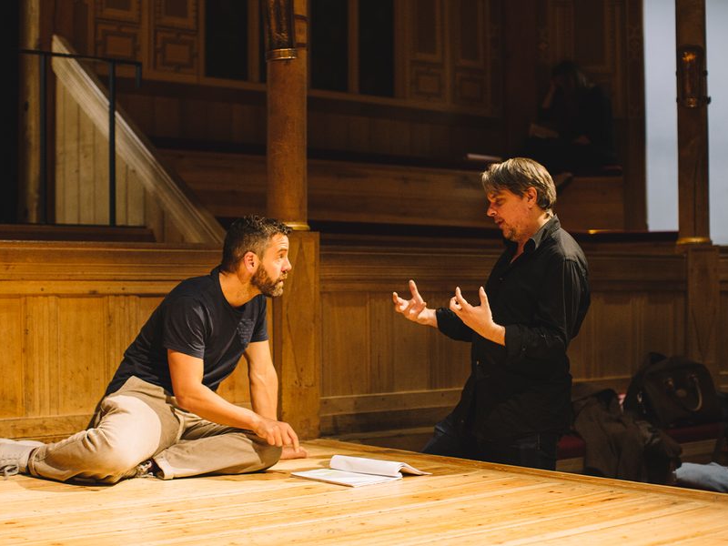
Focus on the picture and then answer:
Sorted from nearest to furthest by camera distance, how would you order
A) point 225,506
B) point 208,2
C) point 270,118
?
point 225,506
point 270,118
point 208,2

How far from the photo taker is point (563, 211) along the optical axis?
807 centimetres

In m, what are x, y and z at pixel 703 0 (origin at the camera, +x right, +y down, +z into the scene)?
(2.08, -1.67, 6.47)

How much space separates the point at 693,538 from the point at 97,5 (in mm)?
5860

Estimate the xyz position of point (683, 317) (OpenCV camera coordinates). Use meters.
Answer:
(1.93, 0.27, 6.37)

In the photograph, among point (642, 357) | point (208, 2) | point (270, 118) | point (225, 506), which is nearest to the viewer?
point (225, 506)

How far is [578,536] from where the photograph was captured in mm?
2737

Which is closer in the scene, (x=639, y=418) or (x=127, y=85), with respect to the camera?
(x=639, y=418)

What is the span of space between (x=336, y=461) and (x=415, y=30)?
5.53m

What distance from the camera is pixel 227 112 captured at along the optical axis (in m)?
7.75

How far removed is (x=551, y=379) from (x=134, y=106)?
4.78 m

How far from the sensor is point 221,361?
12.8 ft

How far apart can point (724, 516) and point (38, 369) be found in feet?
9.05

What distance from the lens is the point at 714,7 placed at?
9140 mm

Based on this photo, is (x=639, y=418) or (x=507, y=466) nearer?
(x=507, y=466)

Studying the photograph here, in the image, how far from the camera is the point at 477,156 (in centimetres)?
802

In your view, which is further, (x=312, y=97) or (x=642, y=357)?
(x=312, y=97)

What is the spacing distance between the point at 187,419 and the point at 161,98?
4067 mm

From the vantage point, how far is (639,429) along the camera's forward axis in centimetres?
515

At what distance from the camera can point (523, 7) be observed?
29.2ft

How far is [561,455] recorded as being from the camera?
4.99 meters

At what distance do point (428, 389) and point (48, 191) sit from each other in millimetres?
3158

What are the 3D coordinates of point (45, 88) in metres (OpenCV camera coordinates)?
(-2.10, -1.22, 6.89)
